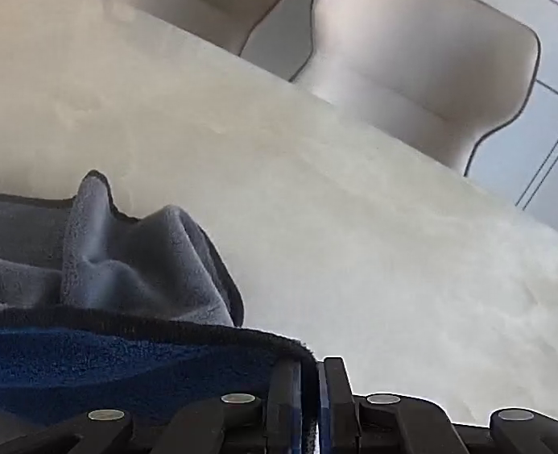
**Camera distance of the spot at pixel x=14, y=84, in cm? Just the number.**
44.8

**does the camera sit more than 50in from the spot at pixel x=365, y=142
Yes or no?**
no

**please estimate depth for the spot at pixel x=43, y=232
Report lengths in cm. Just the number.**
32.3

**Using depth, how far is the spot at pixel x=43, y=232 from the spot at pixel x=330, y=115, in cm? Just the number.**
37.6

